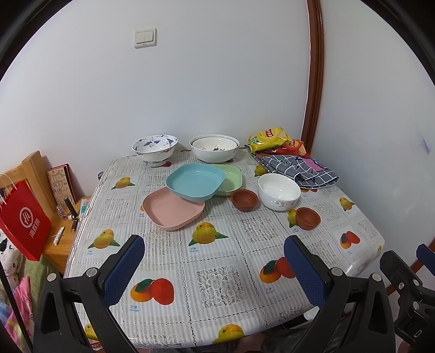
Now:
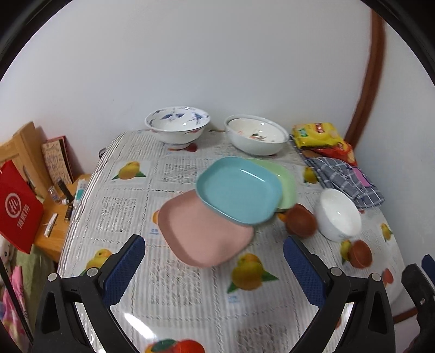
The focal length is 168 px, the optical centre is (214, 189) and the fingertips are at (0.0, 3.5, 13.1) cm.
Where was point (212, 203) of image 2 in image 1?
[177, 190]
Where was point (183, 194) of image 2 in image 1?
[159, 190]
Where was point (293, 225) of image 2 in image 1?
[239, 202]
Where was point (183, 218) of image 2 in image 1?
[160, 204]
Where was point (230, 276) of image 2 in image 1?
[191, 235]
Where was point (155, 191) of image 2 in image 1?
[142, 192]
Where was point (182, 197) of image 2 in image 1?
[158, 191]
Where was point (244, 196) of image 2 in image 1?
[199, 185]
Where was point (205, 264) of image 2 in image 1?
[173, 227]
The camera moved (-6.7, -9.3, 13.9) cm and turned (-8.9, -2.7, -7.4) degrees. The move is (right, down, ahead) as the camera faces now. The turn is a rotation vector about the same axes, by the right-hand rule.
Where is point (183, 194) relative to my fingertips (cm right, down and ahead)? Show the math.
Same point in image 1: (159, 190)
Lens distortion: small
Corrected for the turn = (159, 190) rotated by (8.9, 2.7, 7.4) degrees = (169, 157)
Shift in y = 157 - 194 = -37 px
Pixels from centre = 157 - 189 = -32 px
Depth = (focal length * move down - pixels from centre * move ahead) / shift = (168 * (-9.3) - (-32) * 13.9) / (-37) = (-1562.4 - (-444.8)) / (-37) = -1117.6 / (-37) = 30.2 cm
Right of the camera = (x - centre x) * depth / focal length = (183 - 214) * 30.2 / 168 = -5.6 cm
Down from the camera = (y - centre y) * depth / focal length = (194 - 189) * 30.2 / 168 = 0.9 cm
From the fingertips = (right, down, depth) - fingertips = (-5.6, 0.9, 30.2) - (0.0, 3.5, 13.1) = (-5.6, -2.6, 17.1) cm
Would closing now pinch that exact spot? no
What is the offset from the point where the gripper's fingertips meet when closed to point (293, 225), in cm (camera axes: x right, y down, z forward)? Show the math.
Same point in image 1: (239, 202)
Lens distortion: too large to triangulate
Depth ≈ 29.0 cm
Right of the camera ≈ 15.0 cm
Down from the camera ≈ 6.9 cm
From the fingertips = (right, down, depth) - fingertips = (15.0, 6.9, 29.0) - (0.0, 3.5, 13.1) = (15.0, 3.4, 15.9) cm
Would closing now pinch that exact spot? no
